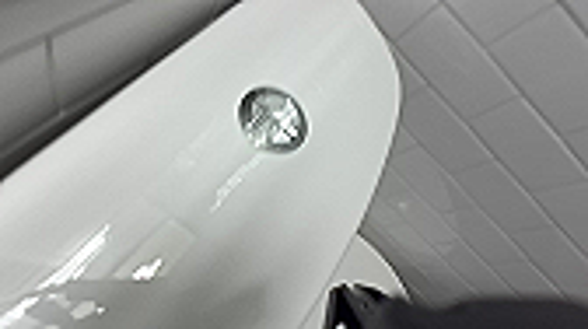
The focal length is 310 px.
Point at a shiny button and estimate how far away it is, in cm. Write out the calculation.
Pixel: (274, 117)
Edge pixels: (247, 95), (297, 144)
Size in the image = sqrt((297 - 247)**2 + (144 - 95)**2) = 70 px
Physical size ~ 5.4 cm
Distance from the camera = focal length * physical size / size in the image = 310 * 5.4 / 70 = 23.9 cm
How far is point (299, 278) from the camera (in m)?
0.216
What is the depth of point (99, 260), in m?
0.169
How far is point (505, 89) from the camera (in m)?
0.378
